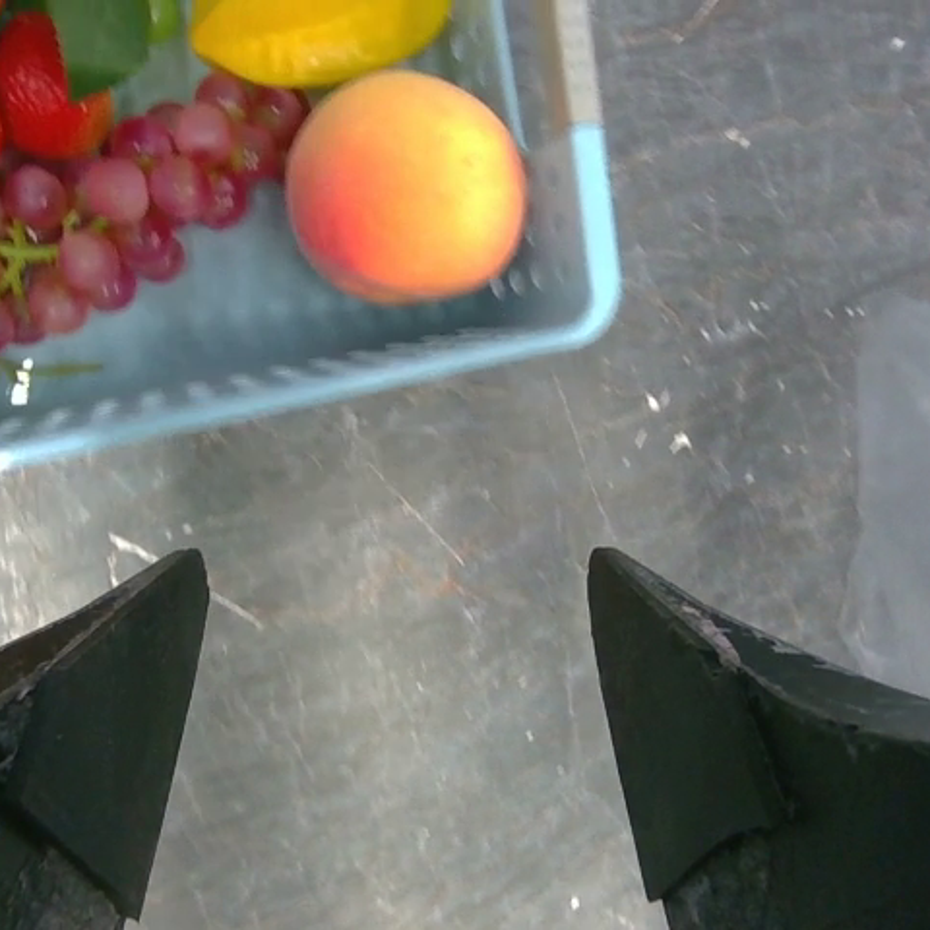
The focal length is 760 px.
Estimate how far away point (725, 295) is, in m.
0.355
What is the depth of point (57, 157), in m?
0.231
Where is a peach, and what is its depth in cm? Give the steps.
Location: (403, 169)
Endpoints: (287, 186), (526, 186)
Apparent size = 526 - 287 = 239 px
Actual size ≈ 7.6 cm
Distance = focal length × actual size / apparent size = 760 × 7.6 / 239 = 24.2 cm
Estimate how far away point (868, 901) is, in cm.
6.4
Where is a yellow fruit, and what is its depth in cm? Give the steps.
Location: (279, 43)
Endpoints: (192, 43), (429, 43)
Apparent size = 429 - 192 = 237 px
Actual size ≈ 8.1 cm
Distance = focal length × actual size / apparent size = 760 × 8.1 / 237 = 26.0 cm
